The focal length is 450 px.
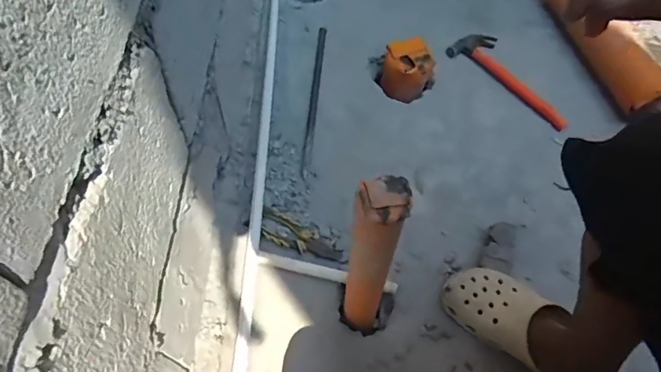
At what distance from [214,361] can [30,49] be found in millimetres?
537

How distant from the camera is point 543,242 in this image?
848 mm

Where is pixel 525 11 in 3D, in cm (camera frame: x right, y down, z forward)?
(50.4, -45.1, 116.6)

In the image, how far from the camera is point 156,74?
1.437 ft

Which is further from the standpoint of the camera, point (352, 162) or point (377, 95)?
point (377, 95)

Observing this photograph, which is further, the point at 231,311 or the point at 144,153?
the point at 231,311

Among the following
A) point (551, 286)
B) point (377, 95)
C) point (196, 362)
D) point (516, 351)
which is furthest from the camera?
point (377, 95)

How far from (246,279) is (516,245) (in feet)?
1.627

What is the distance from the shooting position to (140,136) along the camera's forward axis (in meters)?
0.408

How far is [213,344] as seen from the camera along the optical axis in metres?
0.654

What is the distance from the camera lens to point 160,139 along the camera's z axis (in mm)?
457

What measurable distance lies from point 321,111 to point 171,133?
1.621 ft

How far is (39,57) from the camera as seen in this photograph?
0.836ft

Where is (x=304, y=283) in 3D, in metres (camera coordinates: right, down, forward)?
(-0.044, 0.170, 0.787)

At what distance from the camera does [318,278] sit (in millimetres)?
793

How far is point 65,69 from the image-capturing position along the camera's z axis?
0.927 feet

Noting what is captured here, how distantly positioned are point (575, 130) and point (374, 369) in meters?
0.652

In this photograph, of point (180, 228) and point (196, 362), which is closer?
point (180, 228)

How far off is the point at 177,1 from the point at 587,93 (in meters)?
0.850

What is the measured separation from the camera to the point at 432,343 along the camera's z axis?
751 mm

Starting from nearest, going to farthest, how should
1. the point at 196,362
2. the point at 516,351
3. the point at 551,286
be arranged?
the point at 196,362, the point at 516,351, the point at 551,286

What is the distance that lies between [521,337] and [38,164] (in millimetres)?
699

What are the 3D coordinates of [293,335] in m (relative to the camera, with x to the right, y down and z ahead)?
(-0.061, 0.249, 0.753)
